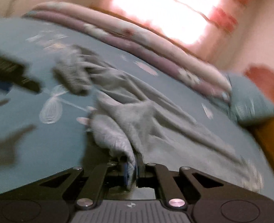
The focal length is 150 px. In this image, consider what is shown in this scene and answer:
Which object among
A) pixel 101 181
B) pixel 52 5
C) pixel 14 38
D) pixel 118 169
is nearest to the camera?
pixel 101 181

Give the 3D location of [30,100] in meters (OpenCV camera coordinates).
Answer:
(-0.199, -0.024, 0.243)

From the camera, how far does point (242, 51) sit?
70.62 inches

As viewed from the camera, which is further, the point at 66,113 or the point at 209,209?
the point at 66,113

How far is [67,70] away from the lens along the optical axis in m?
0.336

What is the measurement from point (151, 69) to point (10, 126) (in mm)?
783

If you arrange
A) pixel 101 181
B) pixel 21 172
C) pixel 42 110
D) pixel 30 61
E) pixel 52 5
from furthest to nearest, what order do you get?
pixel 52 5 → pixel 30 61 → pixel 42 110 → pixel 21 172 → pixel 101 181

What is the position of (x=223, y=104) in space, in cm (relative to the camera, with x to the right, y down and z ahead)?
(62.9, -5.4, 100.5)

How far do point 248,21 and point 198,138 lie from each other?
2.717 m

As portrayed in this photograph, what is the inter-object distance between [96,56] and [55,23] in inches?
33.18

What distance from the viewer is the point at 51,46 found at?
1.667 ft

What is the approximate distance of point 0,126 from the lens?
0.167 meters

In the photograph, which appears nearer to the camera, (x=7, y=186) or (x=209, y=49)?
(x=7, y=186)

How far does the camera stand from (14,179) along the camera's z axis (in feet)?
0.421

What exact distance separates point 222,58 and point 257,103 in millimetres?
1662

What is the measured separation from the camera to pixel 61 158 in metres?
0.188

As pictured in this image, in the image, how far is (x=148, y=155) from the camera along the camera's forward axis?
0.265 metres

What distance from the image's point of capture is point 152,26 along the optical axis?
7.144ft

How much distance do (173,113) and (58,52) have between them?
45.0 centimetres

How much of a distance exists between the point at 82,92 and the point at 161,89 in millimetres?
380

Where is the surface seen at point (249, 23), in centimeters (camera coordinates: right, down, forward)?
(189.7, -151.6, 178.9)

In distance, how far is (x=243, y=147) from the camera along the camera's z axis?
24.40 inches

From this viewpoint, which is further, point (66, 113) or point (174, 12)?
point (174, 12)
